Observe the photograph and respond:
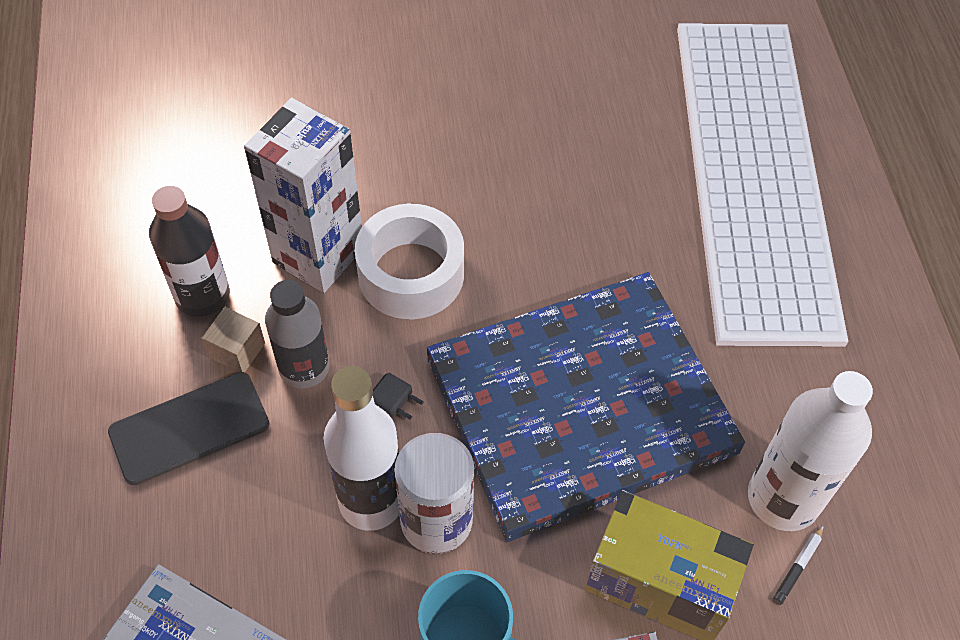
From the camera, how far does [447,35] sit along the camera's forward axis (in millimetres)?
1375

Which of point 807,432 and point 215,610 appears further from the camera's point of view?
point 215,610

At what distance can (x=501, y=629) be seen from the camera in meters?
1.008

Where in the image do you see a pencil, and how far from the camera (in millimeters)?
(798, 567), 1036 millimeters

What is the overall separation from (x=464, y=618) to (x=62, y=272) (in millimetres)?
551

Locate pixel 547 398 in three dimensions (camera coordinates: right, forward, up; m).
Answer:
(0.064, 1.097, -0.074)

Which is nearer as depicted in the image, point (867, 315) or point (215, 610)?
point (215, 610)

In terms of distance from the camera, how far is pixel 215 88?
1.326 m

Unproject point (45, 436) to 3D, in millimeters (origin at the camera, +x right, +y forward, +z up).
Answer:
(-412, 1099, -111)

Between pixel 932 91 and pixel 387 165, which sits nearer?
pixel 387 165

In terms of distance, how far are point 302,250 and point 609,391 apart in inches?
12.96

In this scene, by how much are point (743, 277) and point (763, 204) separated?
101mm

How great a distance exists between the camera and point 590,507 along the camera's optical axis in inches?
41.79

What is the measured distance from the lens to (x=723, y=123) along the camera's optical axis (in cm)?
129.0

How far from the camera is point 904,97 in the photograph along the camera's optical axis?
7.193 ft

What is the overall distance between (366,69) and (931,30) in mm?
1416

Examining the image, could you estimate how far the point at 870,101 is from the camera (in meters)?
2.186

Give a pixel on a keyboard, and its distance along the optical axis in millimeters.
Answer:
(758,189), 1243 millimeters

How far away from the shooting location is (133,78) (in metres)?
1.332
